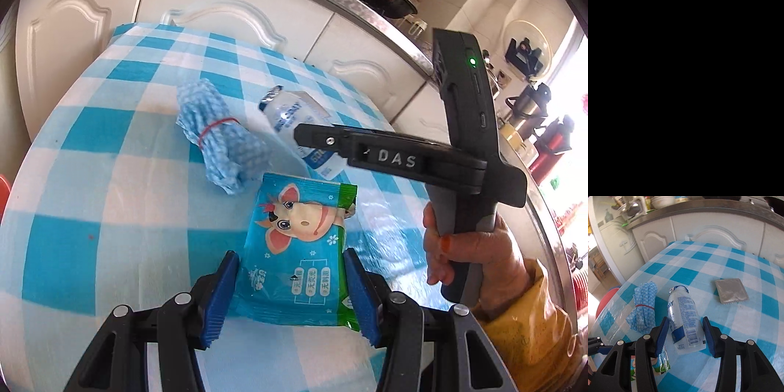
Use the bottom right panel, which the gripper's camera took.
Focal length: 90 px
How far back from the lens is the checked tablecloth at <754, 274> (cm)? About 20.8 centimeters from the camera.
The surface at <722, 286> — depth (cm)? Roughly 18.4 centimeters from the viewpoint.
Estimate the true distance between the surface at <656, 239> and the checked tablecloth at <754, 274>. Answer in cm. approx 55.6 centimeters
